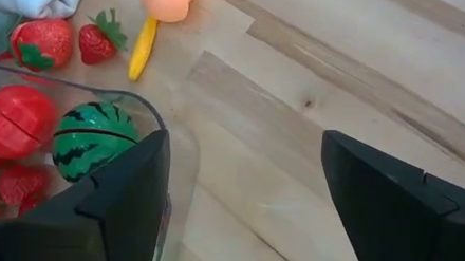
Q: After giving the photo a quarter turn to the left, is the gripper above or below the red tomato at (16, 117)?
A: above
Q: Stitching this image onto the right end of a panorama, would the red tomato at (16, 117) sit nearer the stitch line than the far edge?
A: yes
